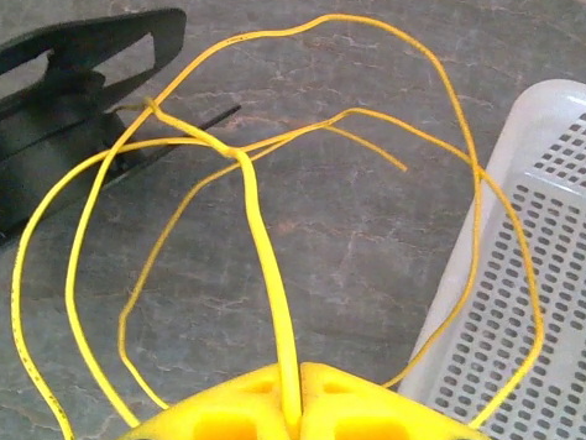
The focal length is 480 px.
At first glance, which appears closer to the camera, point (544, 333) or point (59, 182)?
point (59, 182)

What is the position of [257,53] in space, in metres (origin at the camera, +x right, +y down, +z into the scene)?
(-0.035, -0.167, 0.479)

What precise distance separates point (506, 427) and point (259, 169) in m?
0.30

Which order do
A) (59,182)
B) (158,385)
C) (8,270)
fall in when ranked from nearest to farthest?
(59,182) < (158,385) < (8,270)

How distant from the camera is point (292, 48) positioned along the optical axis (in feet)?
1.57

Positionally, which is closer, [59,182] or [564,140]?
[59,182]

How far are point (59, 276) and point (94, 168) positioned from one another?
21.4 centimetres

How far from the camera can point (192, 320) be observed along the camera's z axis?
427mm

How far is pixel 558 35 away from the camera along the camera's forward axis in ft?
1.53

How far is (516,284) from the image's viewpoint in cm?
41.1

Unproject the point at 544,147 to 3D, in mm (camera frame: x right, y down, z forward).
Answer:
(210, -60, 396)

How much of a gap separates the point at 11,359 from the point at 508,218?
0.46 meters

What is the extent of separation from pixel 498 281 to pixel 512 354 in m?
0.06

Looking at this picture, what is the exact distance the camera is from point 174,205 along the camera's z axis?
1.477 ft

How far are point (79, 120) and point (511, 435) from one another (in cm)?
39.5

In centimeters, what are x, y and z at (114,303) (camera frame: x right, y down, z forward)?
(-15.9, 7.4, 43.5)

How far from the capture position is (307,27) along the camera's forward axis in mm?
477

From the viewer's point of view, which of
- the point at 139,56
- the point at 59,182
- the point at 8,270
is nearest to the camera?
the point at 59,182

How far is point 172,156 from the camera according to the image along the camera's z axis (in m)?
0.46

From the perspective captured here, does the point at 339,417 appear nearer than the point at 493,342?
Yes

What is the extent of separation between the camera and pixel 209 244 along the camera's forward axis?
0.44m

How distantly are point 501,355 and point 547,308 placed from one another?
0.06m

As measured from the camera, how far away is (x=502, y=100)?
0.46m
